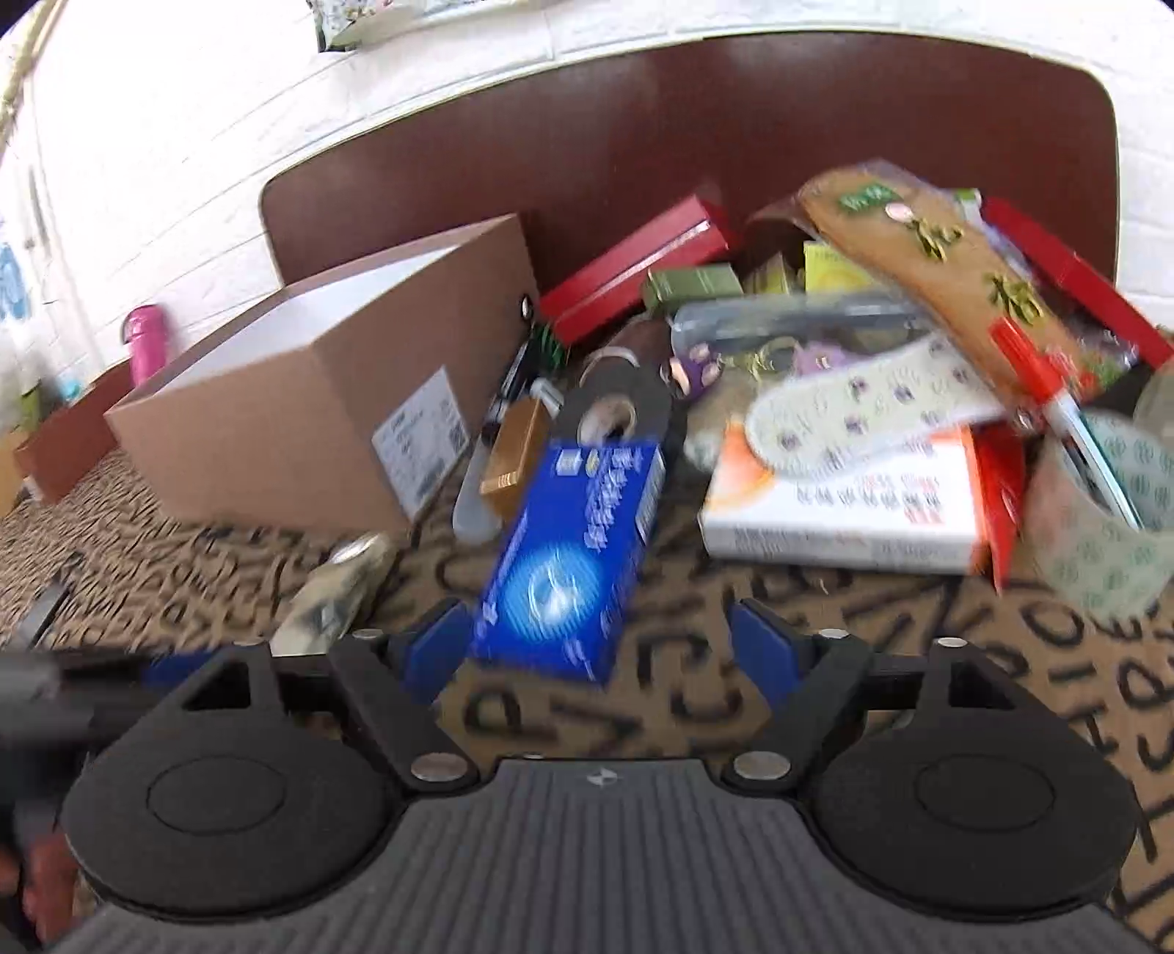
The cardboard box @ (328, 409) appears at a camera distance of two hundred thirty-eight millimetres.
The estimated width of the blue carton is fifty-five millimetres.
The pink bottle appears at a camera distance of five hundred eighty-five millimetres.
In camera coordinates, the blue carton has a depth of two hundred nine millimetres.
